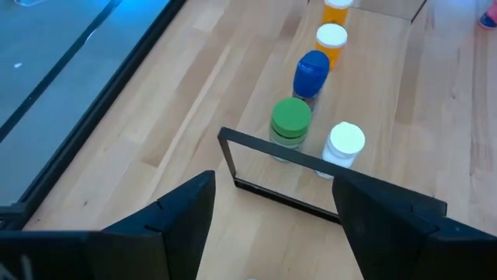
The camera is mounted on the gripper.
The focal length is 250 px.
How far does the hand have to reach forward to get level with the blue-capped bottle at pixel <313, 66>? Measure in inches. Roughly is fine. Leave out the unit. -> 9
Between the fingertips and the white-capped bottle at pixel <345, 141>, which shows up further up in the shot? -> The white-capped bottle at pixel <345, 141>
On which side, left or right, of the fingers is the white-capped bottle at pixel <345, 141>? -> right
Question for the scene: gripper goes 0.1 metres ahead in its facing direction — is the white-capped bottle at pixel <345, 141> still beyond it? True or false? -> True
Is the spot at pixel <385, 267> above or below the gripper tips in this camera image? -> Below
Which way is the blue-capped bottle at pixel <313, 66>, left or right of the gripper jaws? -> right
